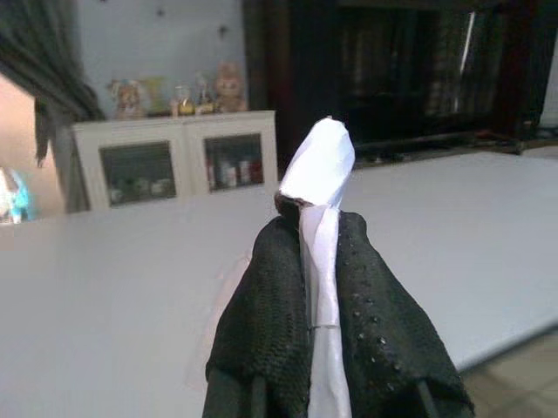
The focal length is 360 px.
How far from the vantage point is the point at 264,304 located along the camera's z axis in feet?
0.203

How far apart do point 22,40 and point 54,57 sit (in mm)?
94

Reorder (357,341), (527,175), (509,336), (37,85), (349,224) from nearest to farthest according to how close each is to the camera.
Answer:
(357,341), (349,224), (509,336), (527,175), (37,85)

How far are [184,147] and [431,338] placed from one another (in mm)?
1250

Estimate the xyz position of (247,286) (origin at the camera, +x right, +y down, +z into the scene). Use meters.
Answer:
(-0.007, 0.015, 0.069)

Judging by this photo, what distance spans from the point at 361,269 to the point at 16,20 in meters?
1.491

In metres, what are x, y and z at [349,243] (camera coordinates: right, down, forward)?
(0.014, 0.007, 0.073)

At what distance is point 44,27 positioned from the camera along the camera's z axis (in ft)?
3.759

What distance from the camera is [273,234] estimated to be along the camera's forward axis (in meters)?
0.080

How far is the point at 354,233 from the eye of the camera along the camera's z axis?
0.076m

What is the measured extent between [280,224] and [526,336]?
37.3 cm

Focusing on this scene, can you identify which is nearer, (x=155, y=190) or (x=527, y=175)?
(x=527, y=175)

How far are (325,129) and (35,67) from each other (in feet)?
4.759

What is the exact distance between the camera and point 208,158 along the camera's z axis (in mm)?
1293

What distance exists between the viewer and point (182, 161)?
124.2cm

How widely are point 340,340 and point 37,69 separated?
4.880 feet

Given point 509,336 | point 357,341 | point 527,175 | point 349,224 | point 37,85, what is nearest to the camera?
point 357,341

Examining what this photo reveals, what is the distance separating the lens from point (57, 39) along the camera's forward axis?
3.833 feet

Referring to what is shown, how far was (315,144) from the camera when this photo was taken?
3.47 inches

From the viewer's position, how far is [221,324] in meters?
0.067

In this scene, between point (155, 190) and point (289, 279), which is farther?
point (155, 190)

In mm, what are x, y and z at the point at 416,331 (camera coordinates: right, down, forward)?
(22, 20, 57)

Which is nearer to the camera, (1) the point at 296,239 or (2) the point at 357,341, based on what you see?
(2) the point at 357,341
